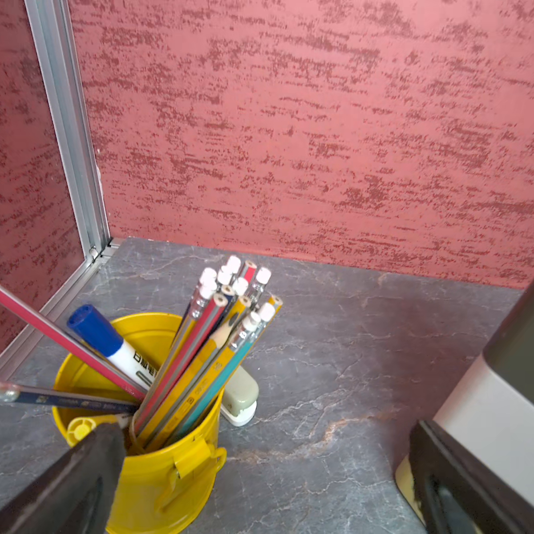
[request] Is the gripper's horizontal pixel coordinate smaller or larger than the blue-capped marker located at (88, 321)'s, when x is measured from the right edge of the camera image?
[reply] smaller
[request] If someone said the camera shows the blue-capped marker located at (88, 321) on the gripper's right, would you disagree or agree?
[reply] disagree
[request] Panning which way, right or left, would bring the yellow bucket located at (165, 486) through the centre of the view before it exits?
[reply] left
